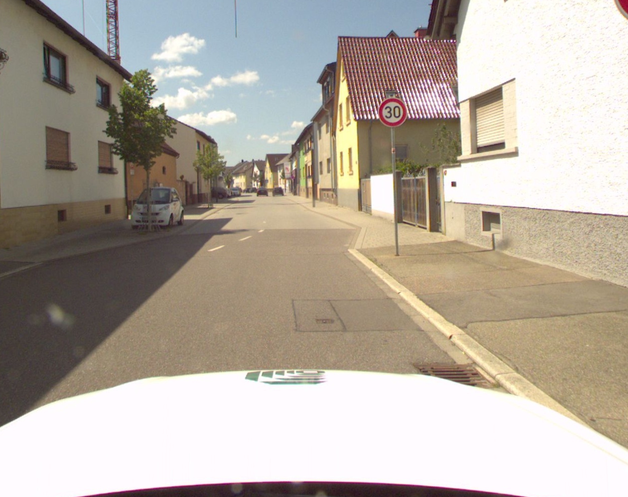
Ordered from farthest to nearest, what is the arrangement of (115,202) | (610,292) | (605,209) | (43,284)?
(115,202), (43,284), (605,209), (610,292)

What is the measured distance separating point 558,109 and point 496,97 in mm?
2329

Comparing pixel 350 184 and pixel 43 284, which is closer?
pixel 43 284

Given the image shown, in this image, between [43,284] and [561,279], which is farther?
[43,284]

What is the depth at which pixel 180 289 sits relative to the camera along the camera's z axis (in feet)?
23.7

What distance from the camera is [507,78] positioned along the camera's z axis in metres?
8.91

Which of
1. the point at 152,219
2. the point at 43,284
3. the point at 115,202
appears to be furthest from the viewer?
the point at 115,202

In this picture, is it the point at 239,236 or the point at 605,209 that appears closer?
the point at 605,209

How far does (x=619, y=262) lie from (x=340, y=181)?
84.8 ft

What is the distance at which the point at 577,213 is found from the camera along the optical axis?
7391 mm

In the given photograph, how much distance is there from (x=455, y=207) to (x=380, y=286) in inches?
208

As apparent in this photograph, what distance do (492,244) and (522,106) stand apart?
114 inches

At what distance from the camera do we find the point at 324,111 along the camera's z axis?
117ft

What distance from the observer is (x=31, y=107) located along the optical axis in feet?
45.1

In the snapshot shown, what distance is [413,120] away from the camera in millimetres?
26184

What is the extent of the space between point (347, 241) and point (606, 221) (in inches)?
275

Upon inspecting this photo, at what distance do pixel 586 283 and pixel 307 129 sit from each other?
43.8 meters

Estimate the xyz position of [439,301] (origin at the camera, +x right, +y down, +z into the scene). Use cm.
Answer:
(154, 62, 641)

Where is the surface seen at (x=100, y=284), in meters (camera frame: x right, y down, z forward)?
(-3.56, 0.56, 7.97)

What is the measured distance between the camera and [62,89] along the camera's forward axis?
1580cm

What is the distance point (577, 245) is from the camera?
7.52 meters

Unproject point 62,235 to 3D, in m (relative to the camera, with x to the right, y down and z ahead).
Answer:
(-8.37, -0.43, 15.65)

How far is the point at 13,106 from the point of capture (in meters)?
12.7
